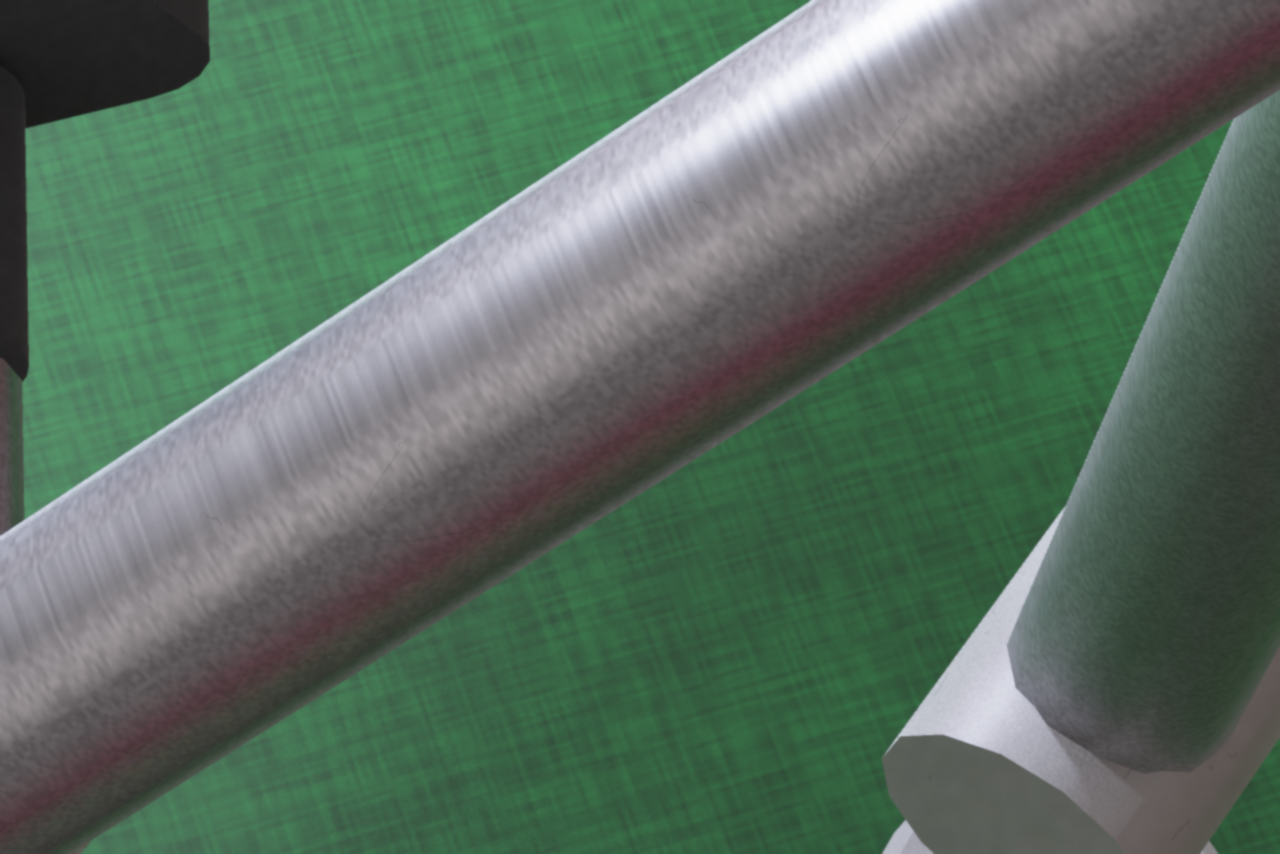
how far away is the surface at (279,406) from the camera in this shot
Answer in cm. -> 83.5
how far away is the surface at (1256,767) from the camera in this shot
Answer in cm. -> 109.6
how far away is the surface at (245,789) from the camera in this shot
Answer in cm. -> 123.6
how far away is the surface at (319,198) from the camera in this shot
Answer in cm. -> 131.3
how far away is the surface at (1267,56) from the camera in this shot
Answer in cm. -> 78.7
